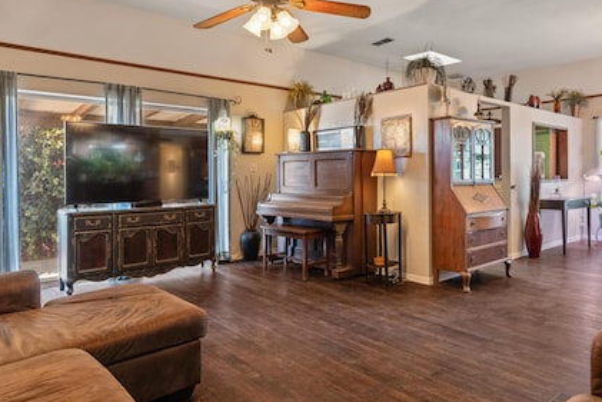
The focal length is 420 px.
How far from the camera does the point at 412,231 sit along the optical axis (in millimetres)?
4764

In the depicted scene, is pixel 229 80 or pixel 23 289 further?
pixel 229 80

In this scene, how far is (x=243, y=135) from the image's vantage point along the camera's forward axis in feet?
20.5

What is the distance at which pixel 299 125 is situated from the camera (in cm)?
642

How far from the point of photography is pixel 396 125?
4860 mm

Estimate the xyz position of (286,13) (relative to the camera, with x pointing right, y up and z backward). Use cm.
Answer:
(-9, 135, -305)

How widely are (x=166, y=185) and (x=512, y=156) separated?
462 centimetres

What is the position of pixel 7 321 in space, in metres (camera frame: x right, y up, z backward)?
(-1.44, -0.60, -2.33)

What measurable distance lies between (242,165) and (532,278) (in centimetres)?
417

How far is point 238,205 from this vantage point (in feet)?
20.6

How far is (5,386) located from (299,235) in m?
3.47

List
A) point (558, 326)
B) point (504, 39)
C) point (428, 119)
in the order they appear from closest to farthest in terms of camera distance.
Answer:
point (558, 326)
point (428, 119)
point (504, 39)

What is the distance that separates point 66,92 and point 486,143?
16.1 feet

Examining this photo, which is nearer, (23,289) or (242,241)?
(23,289)

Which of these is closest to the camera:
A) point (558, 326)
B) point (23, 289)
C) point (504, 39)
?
point (23, 289)

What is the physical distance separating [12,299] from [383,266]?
332 centimetres

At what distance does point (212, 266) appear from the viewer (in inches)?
220

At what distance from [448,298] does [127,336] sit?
2954 mm

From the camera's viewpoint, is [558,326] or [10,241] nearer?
[558,326]

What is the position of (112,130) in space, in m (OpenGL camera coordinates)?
(-2.09, 0.80, -5.08)

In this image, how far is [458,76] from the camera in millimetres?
8008

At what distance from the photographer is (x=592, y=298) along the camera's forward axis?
370 cm

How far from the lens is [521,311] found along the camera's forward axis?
3.49m
